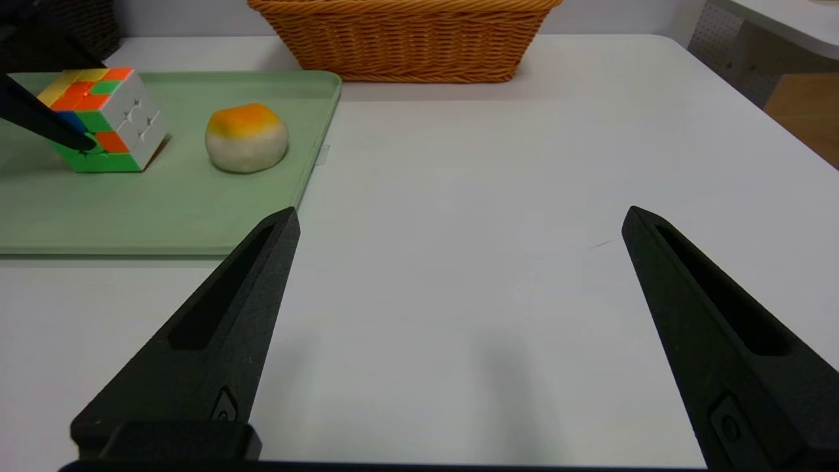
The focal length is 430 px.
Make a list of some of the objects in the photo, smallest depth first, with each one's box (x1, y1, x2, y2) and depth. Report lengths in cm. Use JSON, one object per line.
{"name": "green tray", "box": [0, 71, 341, 256], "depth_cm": 30.0}
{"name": "toy bread bun", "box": [205, 103, 288, 173], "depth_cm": 31.1}
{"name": "brown wicker basket", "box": [248, 0, 562, 83], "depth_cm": 41.3}

